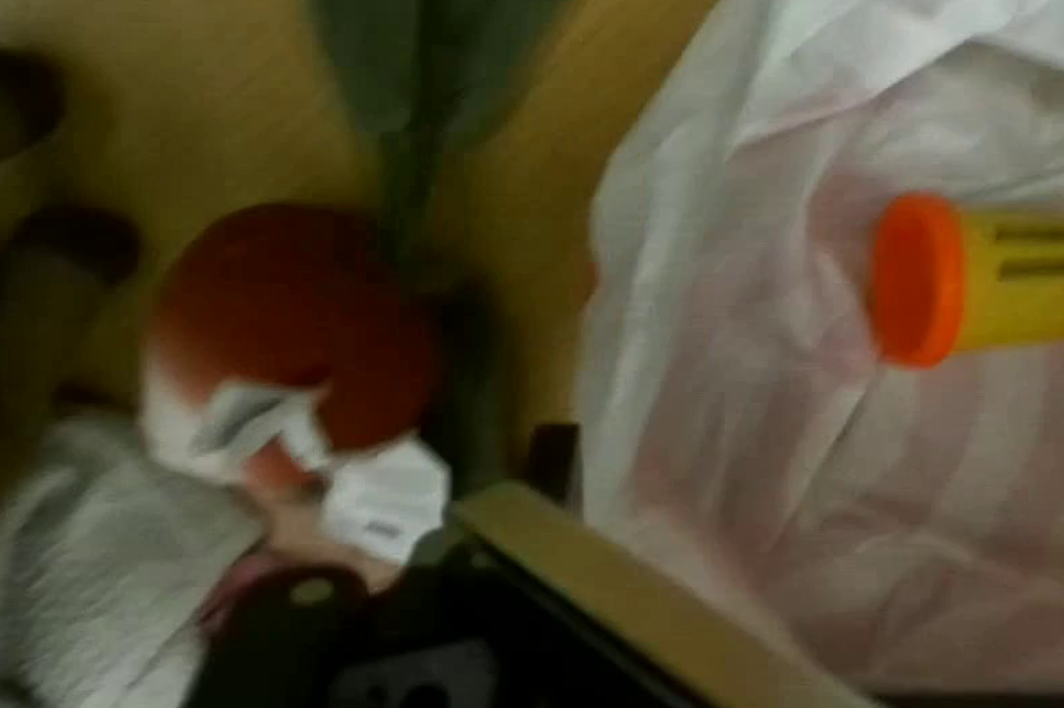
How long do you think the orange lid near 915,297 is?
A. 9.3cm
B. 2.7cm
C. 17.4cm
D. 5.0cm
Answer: D. 5.0cm
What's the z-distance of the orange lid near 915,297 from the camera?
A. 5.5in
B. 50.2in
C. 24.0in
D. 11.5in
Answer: D. 11.5in
